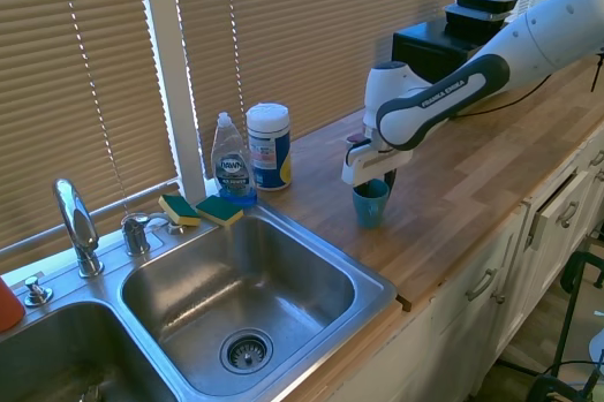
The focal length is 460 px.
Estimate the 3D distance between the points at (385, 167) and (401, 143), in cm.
20.5
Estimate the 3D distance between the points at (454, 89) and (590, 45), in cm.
20.0
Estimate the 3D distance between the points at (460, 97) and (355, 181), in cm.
31.0
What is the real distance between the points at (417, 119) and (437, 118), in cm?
3.4
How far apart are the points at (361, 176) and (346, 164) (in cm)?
4.5
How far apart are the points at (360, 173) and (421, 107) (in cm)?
23.8
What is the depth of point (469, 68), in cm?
74.9
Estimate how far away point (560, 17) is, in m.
0.68
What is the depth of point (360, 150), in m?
0.99
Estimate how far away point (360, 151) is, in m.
0.98
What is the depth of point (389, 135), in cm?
84.9
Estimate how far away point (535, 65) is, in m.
0.72
